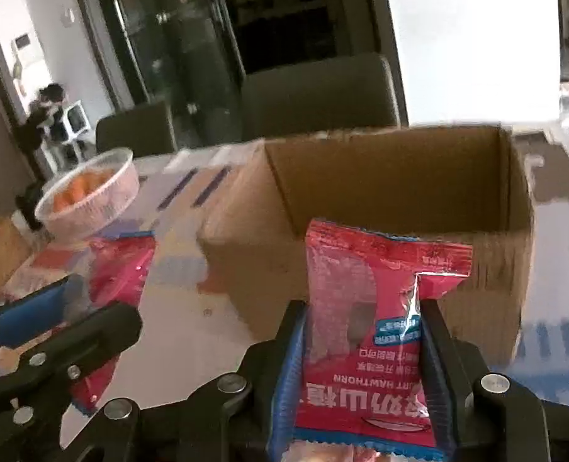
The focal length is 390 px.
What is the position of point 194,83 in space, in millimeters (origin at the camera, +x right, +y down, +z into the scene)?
(-477, -725, 1831)

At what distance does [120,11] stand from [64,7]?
0.385 m

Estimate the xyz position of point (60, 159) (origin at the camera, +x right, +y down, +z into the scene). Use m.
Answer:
(-1.441, -0.409, 2.139)

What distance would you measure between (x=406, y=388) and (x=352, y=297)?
0.029 meters

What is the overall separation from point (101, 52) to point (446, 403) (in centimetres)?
221.9

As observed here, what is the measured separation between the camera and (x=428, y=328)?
0.299 ft

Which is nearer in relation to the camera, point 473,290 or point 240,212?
point 473,290

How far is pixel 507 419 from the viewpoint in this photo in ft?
0.185

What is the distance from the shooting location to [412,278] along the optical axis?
0.103 metres

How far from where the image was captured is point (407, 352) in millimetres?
96

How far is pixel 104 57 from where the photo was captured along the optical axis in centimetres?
179.0

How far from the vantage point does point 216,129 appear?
6.408ft

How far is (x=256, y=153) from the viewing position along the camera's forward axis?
361 mm

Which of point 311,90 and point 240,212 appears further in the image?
point 311,90

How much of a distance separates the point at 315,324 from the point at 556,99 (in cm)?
146.4

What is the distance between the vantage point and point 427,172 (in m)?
0.329

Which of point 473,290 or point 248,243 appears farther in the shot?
point 248,243

